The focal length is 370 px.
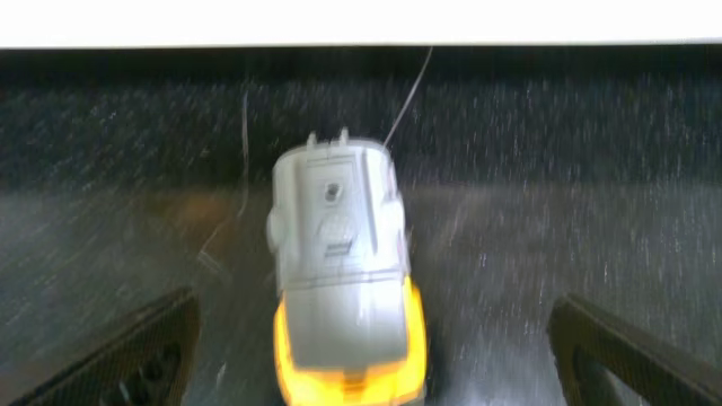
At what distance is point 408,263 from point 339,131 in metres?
0.089

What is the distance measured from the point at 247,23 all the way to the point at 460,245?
0.475 feet

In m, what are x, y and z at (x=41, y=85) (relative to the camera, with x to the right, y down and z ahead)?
(-0.203, -0.078, 0.236)

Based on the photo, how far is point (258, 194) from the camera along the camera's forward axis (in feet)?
0.679

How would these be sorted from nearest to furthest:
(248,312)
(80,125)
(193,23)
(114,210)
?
1. (193,23)
2. (248,312)
3. (114,210)
4. (80,125)

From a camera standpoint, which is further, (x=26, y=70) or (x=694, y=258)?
(x=26, y=70)

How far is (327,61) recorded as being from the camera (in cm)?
24.0

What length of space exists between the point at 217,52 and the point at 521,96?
0.201 m

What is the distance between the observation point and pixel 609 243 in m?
0.196

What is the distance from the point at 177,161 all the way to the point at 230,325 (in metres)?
0.101

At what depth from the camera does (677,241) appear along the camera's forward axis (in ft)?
0.642

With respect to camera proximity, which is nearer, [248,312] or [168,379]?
[168,379]

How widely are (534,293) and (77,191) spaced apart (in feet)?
0.848

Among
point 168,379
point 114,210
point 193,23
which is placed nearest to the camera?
point 168,379

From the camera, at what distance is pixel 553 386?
0.172 meters

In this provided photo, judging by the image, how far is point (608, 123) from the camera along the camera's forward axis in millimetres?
222

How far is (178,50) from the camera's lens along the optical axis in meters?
0.244

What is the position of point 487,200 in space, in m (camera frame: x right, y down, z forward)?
(0.076, -0.002, 0.205)

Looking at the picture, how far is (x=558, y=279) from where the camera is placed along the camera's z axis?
189 millimetres

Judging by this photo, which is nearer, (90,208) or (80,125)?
(90,208)

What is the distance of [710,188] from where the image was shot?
0.677 ft

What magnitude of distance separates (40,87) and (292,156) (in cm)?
21.6

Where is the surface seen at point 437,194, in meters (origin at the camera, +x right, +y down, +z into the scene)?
(0.047, -0.005, 0.206)
